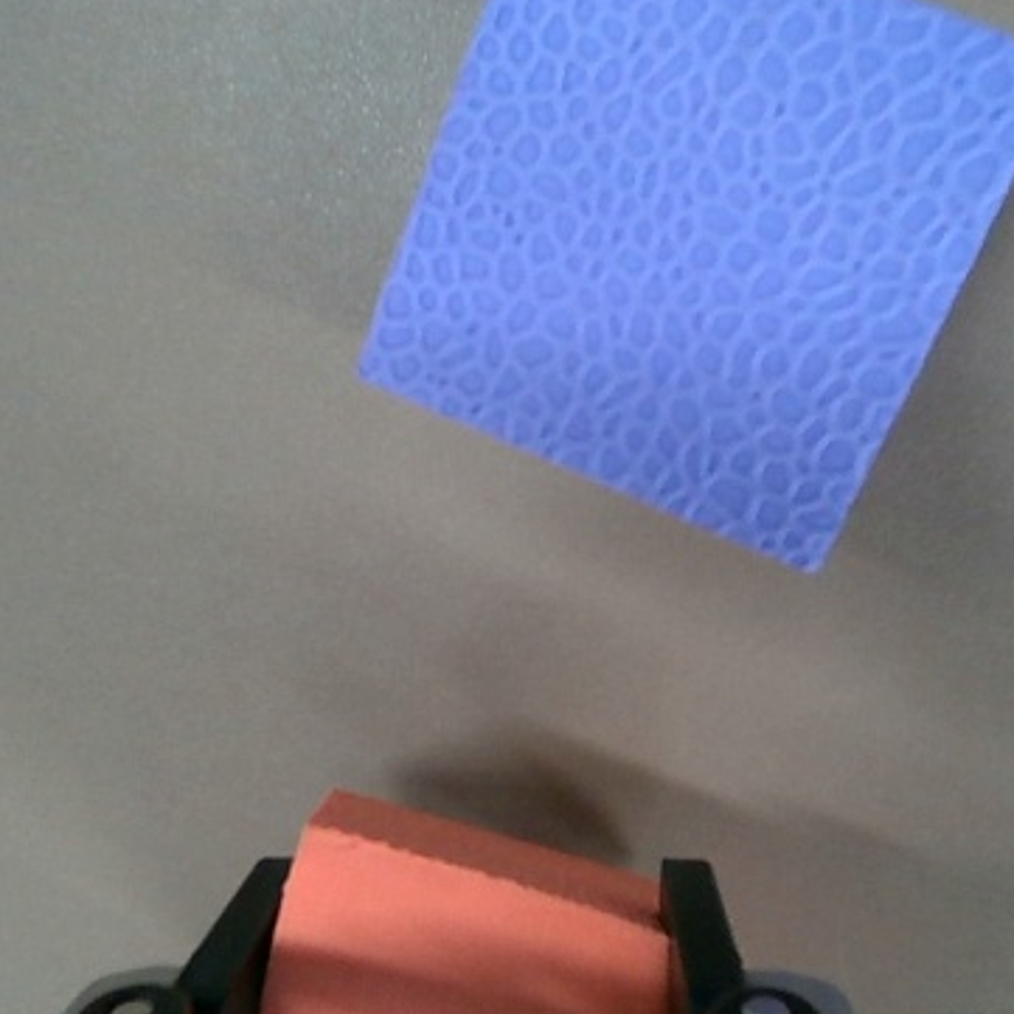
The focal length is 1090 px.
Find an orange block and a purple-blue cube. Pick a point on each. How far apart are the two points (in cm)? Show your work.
Orange block: pixel (456, 1009), depth ≈ 13.9 cm
Purple-blue cube: pixel (706, 321), depth ≈ 11.9 cm
Offset across the image ≈ 8.9 cm
Depth offset = 13.9 − 11.9 = 2.0 cm
Distance = √(offset across the image² + depth offset²) = √(8.9² + 2.0²) = 9.1 cm
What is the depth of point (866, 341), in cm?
11.7
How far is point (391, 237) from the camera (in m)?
0.18
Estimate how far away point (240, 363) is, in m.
0.19
